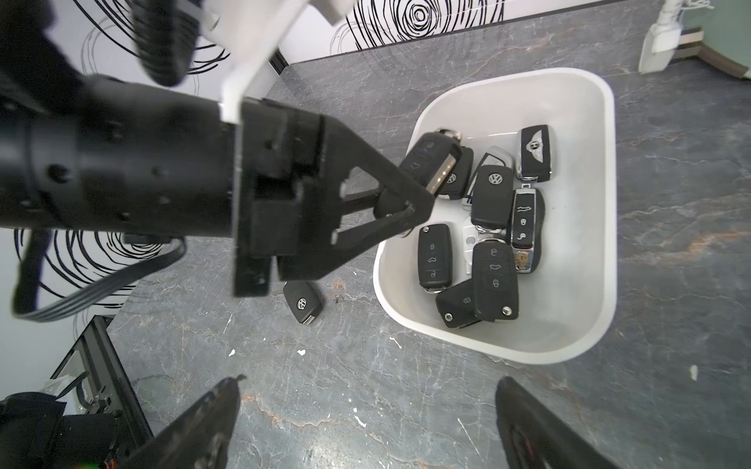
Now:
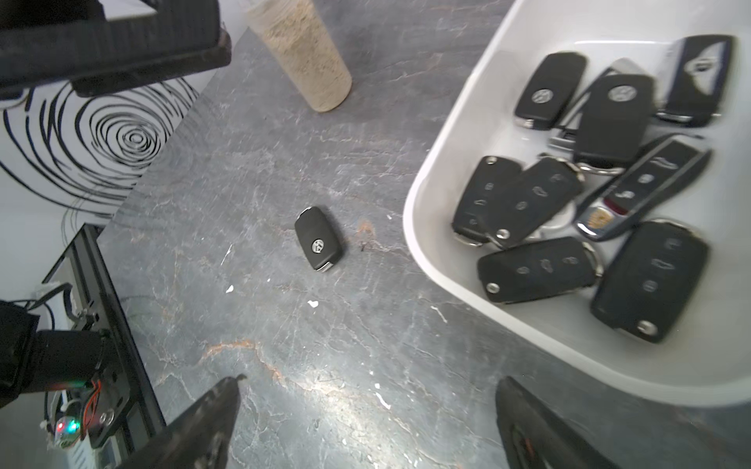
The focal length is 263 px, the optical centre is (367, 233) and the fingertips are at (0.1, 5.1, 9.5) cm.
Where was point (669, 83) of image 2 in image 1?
[520, 158]
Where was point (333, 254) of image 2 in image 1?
[314, 309]
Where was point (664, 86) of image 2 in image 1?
[518, 160]
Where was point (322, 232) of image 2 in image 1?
[304, 292]
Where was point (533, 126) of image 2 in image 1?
[450, 198]
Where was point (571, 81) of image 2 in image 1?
[466, 165]
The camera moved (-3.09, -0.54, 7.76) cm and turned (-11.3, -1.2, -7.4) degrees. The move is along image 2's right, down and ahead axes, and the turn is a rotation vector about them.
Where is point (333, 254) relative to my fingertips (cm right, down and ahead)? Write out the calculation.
In image 1: (314, 309)
Lens distortion: small
Corrected for the turn = (314, 309) rotated by (11.3, 1.2, 7.4) degrees = (316, 248)
Disparity in x = 316 - 333 = -17 px
Pixels from centre = 316 - 367 = -51 px
Depth = (focal length * move right - pixels from centre * move ahead) / disparity = (263 * (-3.09) - (-51) * 7.76) / (-17) = (-812.67 - (-395.76)) / (-17) = -416.91 / (-17) = 24.5 cm
Right of the camera = (x - centre x) * depth / focal length = (333 - 367) * 24.5 / 263 = -3.2 cm
Down from the camera = (y - centre y) * depth / focal length = (254 - 233) * 24.5 / 263 = 2.0 cm
Offset = (right, down, depth) - fingertips = (-3.2, 2.0, 24.5) - (0.1, 5.1, 9.5) = (-3.3, -3.1, 15.0) cm
Would the fingertips close on that exact spot? no
